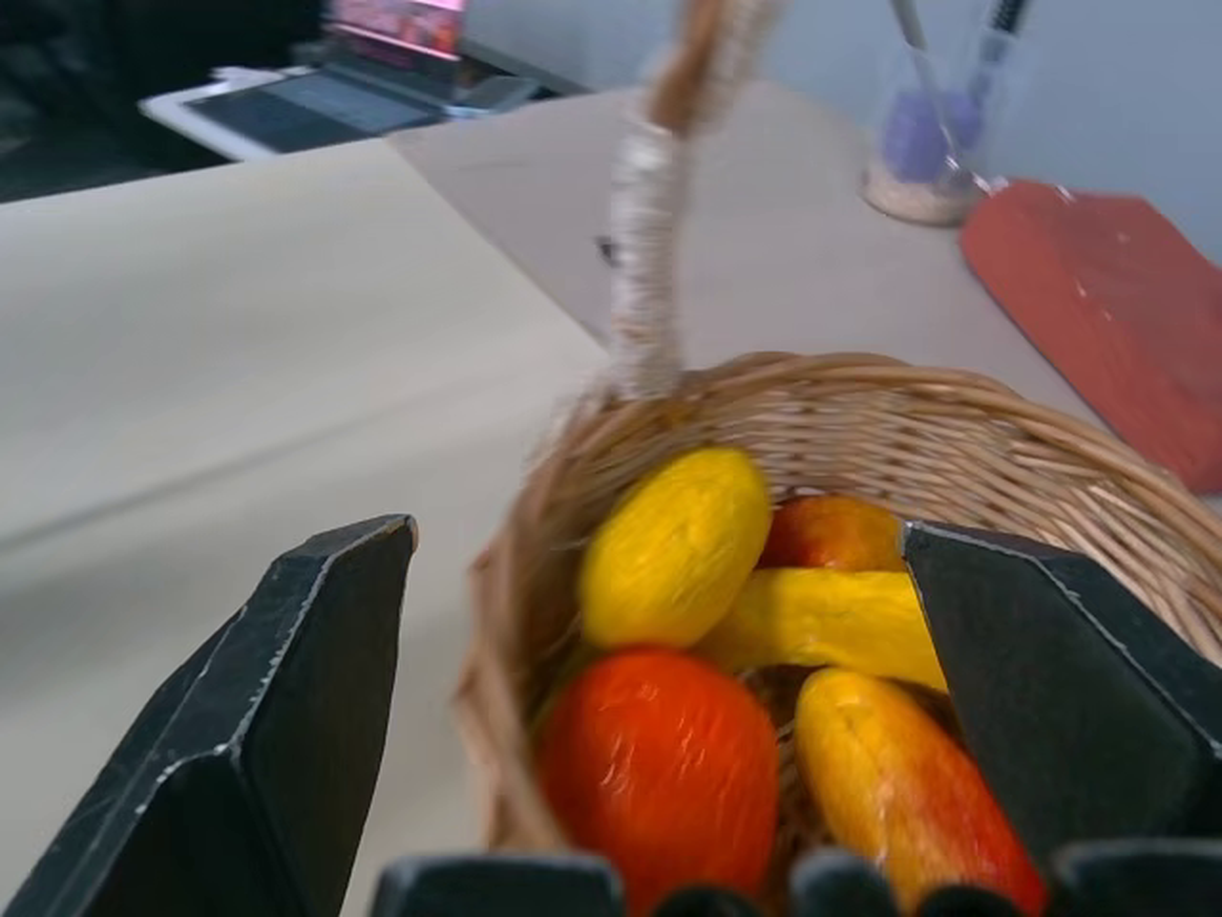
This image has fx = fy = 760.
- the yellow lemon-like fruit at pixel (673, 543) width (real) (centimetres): 4
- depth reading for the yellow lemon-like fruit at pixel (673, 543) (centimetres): 21
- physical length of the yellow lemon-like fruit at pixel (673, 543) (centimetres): 7
